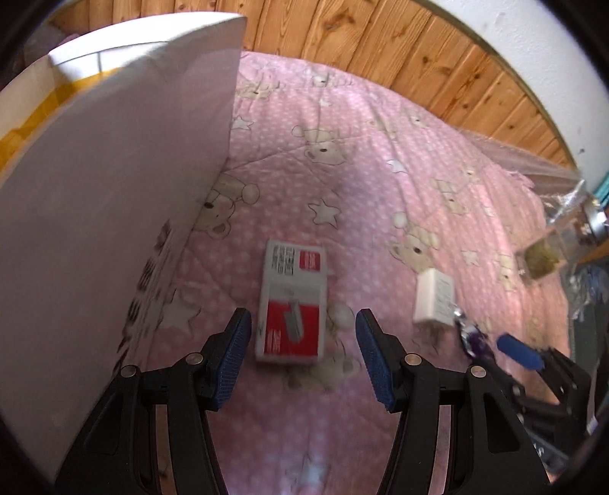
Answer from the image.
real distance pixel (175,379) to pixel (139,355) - 0.044 m
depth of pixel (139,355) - 0.086 m
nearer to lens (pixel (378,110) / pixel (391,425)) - pixel (391,425)
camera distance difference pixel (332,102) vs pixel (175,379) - 0.209 m
